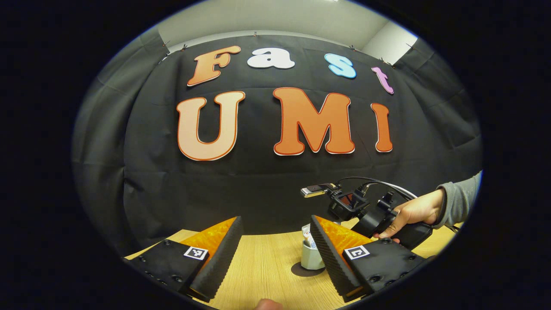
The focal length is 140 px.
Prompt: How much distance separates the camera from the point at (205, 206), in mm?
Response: ~500 millimeters

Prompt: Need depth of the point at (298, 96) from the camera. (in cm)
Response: ~54.0 centimeters

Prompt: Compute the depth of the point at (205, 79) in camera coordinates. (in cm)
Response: ~50.6 centimeters

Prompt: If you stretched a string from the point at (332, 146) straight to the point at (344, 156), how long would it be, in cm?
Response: ~8.4 centimeters

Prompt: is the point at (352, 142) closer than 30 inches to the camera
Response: yes

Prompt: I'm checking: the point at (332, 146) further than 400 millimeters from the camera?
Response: yes

